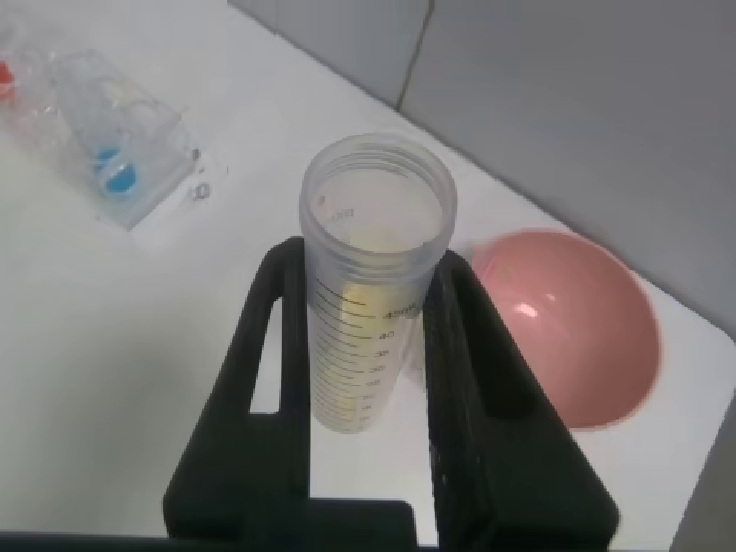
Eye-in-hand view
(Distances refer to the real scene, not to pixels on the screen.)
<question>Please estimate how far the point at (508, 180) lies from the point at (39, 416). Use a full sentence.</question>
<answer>As the crow flies, the point at (508, 180) to the point at (39, 416) is 17.5 inches.</answer>
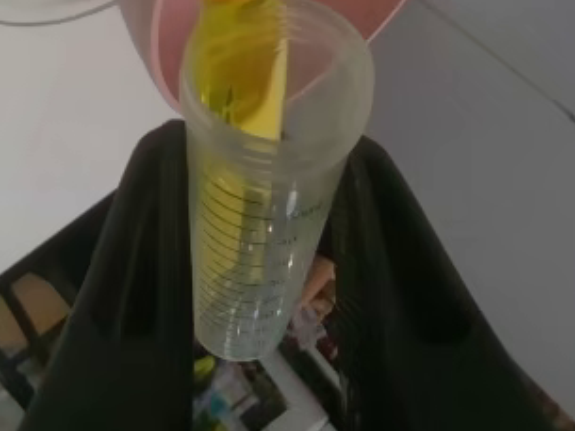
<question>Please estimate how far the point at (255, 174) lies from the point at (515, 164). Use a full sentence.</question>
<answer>As the crow flies, the point at (255, 174) to the point at (515, 164) is 15.6 inches.</answer>
